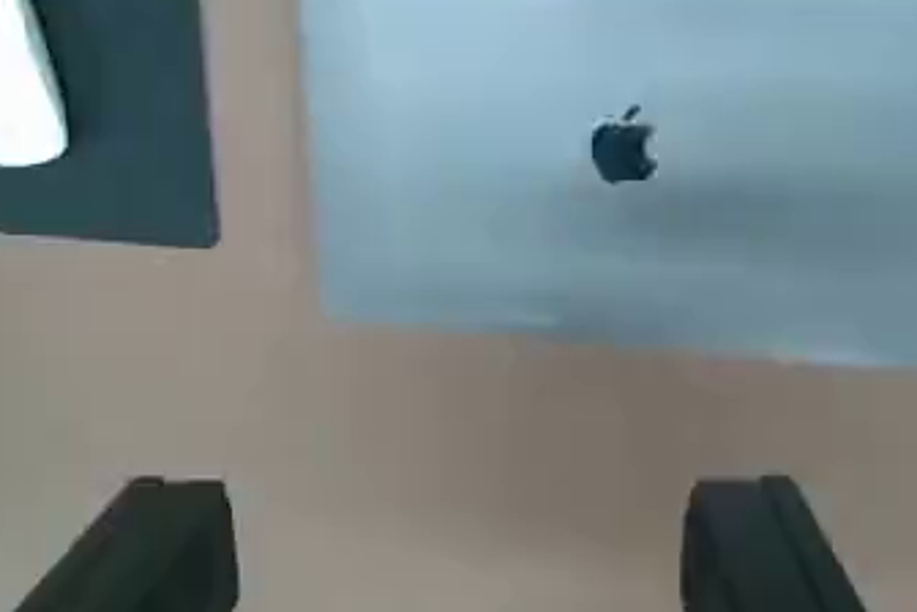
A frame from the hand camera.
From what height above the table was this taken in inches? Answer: Approximately 19.3 inches.
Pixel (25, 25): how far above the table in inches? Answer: Approximately 0.7 inches.
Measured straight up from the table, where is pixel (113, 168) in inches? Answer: Approximately 0.0 inches.
